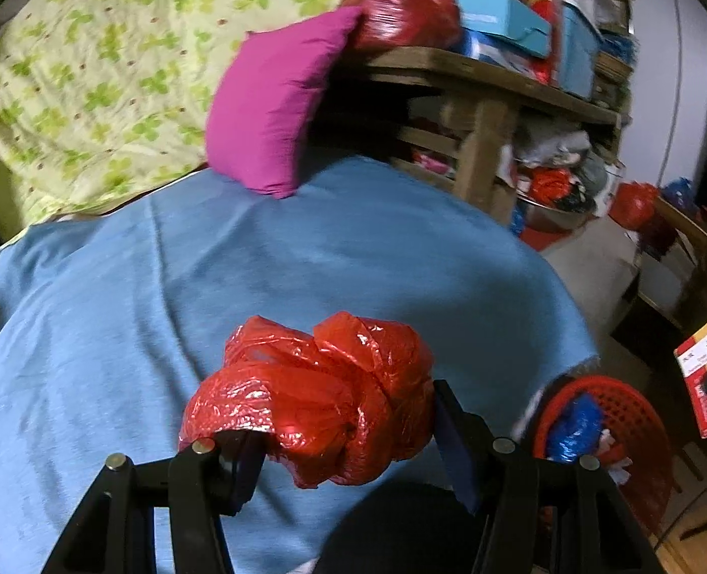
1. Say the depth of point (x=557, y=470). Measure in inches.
I'd estimate 2.4 inches.
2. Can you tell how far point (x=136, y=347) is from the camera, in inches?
Around 10.5 inches.
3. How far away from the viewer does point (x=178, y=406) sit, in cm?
Roughly 22.1 centimeters.
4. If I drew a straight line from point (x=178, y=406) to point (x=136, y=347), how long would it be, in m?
Just about 0.102 meters.
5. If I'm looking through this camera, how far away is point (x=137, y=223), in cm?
The depth is 48.7 centimeters.
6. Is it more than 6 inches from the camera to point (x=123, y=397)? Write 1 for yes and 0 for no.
1
